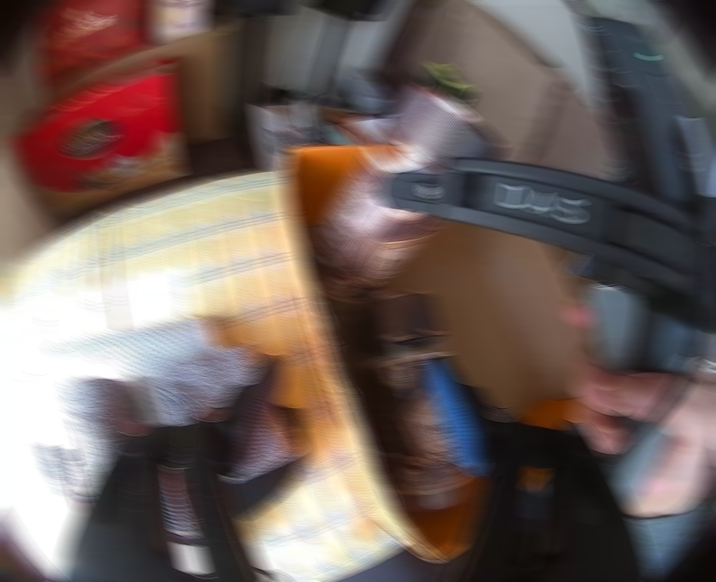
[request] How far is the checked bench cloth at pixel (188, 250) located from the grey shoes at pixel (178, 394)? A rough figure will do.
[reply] 14 centimeters
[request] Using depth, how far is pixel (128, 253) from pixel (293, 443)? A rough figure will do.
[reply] 22 centimeters
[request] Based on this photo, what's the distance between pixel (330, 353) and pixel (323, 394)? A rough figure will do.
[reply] 9 centimeters
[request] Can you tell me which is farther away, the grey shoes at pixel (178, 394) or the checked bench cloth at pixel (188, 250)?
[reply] The checked bench cloth
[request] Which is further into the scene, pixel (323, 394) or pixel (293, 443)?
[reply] Pixel (323, 394)
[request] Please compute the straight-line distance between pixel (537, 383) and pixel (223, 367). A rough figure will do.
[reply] 33 centimeters
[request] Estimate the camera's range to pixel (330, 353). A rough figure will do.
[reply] 13 centimeters
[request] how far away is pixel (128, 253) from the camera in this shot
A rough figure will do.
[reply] 19 centimeters
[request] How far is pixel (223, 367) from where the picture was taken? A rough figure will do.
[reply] 16 centimeters
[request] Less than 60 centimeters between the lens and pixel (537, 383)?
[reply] Yes
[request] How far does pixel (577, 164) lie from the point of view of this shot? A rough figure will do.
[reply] 99 centimeters
